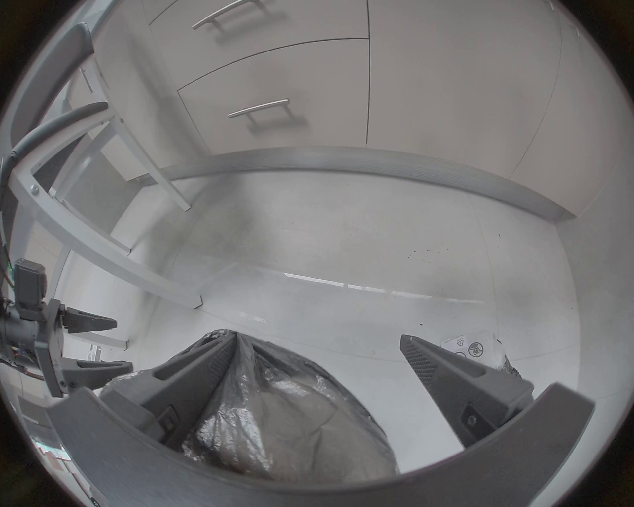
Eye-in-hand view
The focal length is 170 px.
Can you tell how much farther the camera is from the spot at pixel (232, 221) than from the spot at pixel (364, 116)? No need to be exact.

16 centimetres

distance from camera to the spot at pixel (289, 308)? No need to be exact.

31 centimetres

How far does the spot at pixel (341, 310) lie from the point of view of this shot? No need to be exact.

30 centimetres

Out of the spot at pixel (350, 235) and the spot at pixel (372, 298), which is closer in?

The spot at pixel (372, 298)

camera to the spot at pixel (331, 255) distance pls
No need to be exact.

35 centimetres

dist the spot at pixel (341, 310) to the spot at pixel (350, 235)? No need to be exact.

16 centimetres

